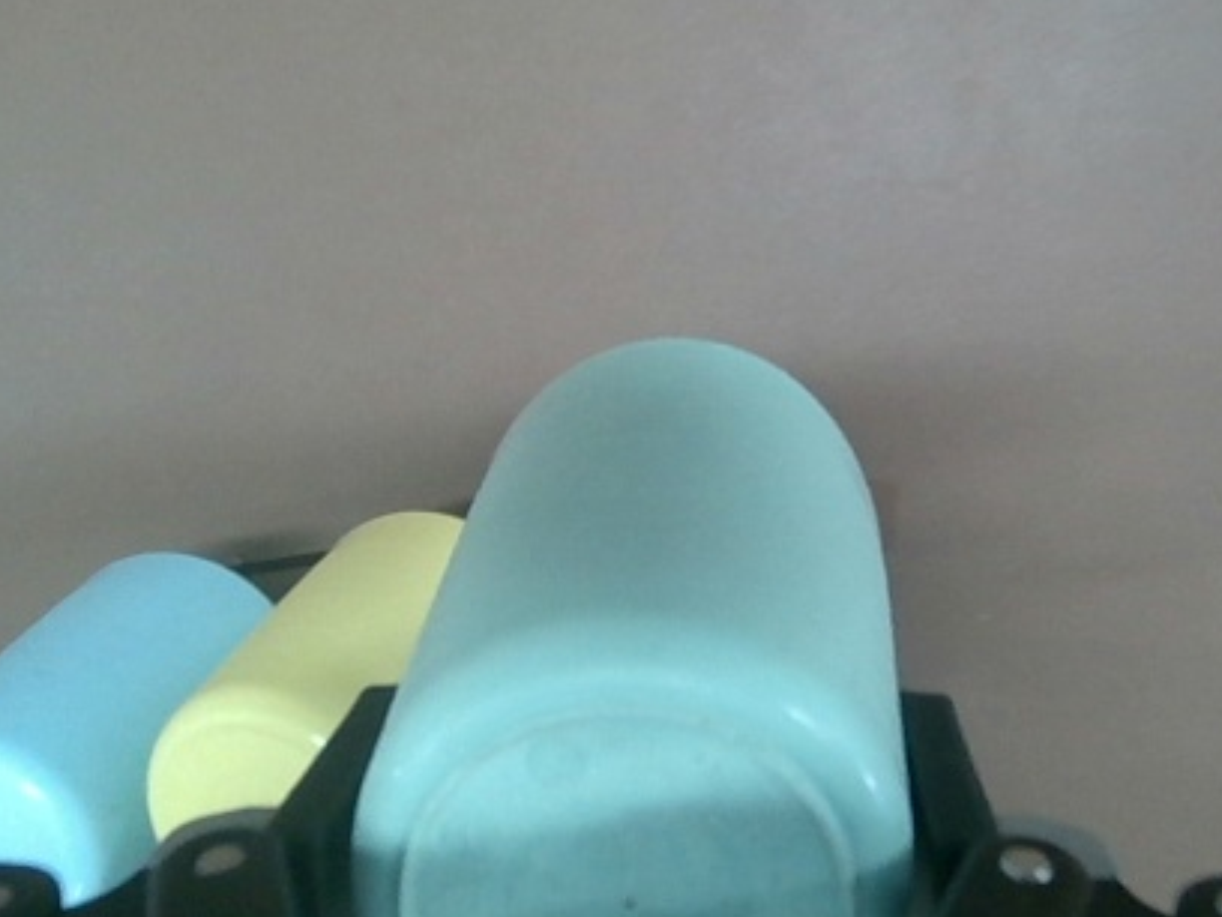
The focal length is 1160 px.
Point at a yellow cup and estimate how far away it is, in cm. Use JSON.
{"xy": [336, 636], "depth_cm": 26.2}
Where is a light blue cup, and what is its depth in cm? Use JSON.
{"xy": [636, 828], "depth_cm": 11.2}
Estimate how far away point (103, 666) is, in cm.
27.9
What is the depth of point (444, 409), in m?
0.396
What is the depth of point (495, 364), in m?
0.393
